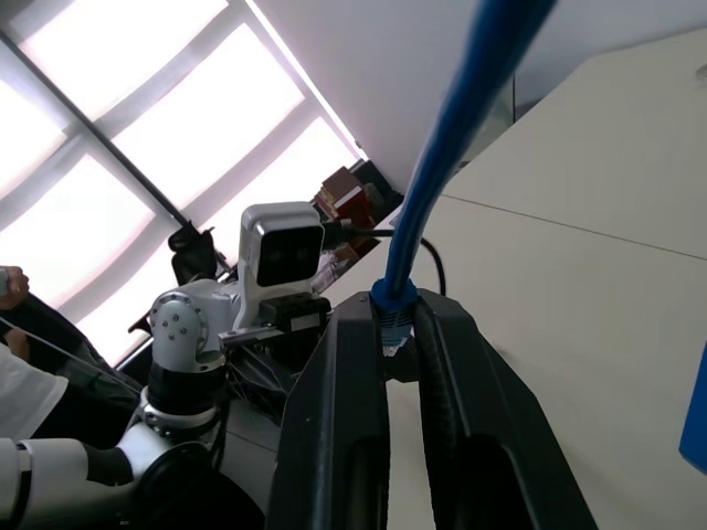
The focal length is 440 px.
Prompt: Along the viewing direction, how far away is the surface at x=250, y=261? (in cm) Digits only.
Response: 25.1

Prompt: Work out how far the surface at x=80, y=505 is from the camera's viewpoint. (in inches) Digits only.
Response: 12.3

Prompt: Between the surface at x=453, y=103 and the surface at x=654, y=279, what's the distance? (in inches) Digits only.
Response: 15.0

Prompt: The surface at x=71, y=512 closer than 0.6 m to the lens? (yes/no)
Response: yes

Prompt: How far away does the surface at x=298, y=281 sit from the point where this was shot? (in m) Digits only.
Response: 0.263

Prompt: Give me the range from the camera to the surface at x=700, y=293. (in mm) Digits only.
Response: 317

